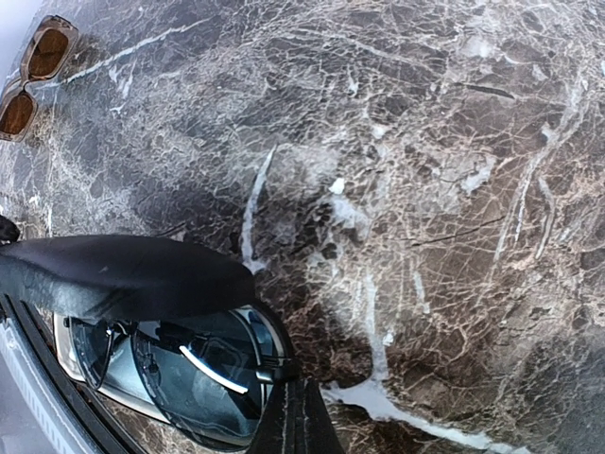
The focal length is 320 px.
[INFO] the spot at (245, 425) camera distance (centimetres): 9
[INFO] distance from camera to the spot at (508, 238) (centimetres): 9
[INFO] the spot at (14, 175) distance from viewpoint (centimetres): 26
[INFO] dist the spot at (245, 425) to the spot at (508, 238) (centimetres): 11
[INFO] estimated depth of the spot at (44, 431) (centimetres): 21
[INFO] the spot at (535, 150) distance from viewpoint (centimetres): 8
[INFO] measured depth of the spot at (222, 300) (centimetres): 7
[INFO] the spot at (561, 272) z distance from camera (centimetres): 8
